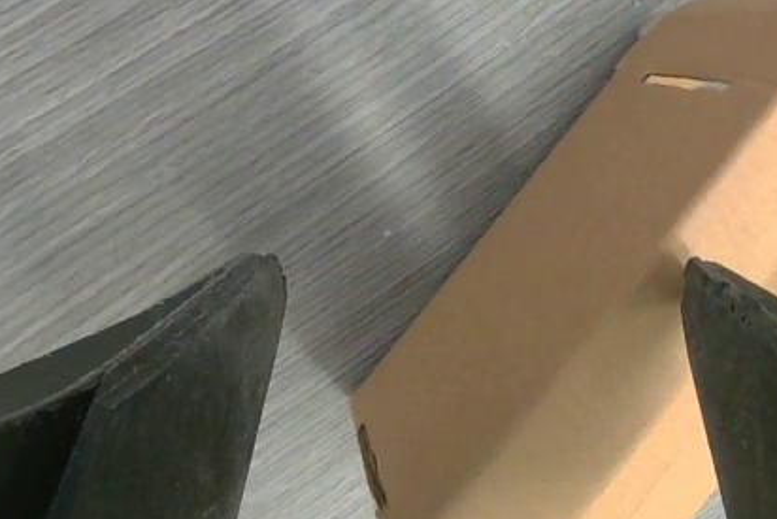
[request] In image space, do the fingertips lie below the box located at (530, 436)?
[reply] no
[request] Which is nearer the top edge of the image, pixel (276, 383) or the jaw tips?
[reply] the jaw tips
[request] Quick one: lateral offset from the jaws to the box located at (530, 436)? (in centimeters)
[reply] right 1.0cm
